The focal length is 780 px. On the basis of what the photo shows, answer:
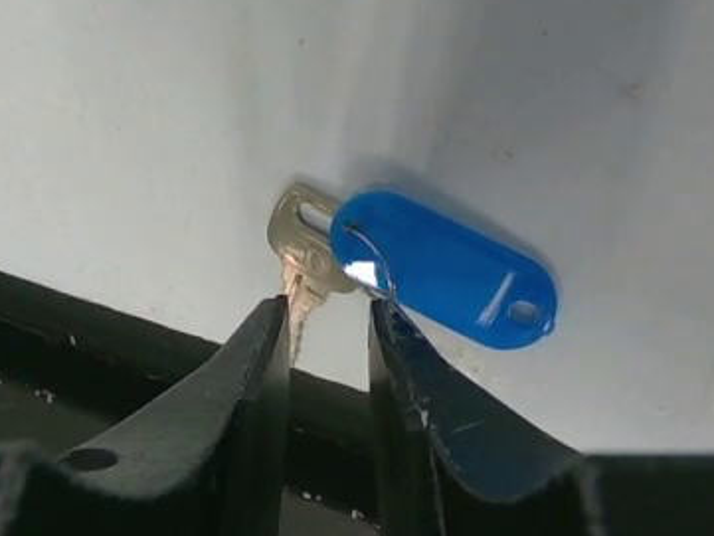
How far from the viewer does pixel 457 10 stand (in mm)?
134

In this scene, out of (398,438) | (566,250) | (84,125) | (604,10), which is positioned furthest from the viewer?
(84,125)

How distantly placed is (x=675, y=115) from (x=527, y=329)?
50 millimetres

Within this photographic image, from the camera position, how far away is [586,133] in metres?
0.136

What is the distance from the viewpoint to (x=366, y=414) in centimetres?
20.0

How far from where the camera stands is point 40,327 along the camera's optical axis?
238 millimetres

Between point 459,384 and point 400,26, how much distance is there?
7.0cm

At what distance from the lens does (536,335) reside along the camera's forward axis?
0.156 meters

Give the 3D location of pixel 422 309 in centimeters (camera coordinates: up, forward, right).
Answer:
(-0.8, 16.1, 1.3)

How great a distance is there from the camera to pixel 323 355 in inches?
7.37

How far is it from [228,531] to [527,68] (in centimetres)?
9.7

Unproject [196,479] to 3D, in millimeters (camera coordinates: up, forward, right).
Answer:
(-19, 70, -14)

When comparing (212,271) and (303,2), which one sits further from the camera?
(212,271)

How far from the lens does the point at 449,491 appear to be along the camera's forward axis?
66 mm

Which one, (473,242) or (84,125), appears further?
(84,125)

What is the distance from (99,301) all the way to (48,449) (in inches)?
2.81

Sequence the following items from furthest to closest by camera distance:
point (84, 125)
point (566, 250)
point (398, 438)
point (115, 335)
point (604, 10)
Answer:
1. point (115, 335)
2. point (84, 125)
3. point (566, 250)
4. point (604, 10)
5. point (398, 438)

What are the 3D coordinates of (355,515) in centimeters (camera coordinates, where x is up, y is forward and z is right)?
(-6.5, 20.7, -0.1)

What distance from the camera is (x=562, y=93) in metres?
0.134

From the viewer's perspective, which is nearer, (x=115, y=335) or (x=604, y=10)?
(x=604, y=10)

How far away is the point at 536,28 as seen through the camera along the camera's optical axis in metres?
0.131

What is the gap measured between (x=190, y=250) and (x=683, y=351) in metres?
0.111

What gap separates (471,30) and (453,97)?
1.3 cm
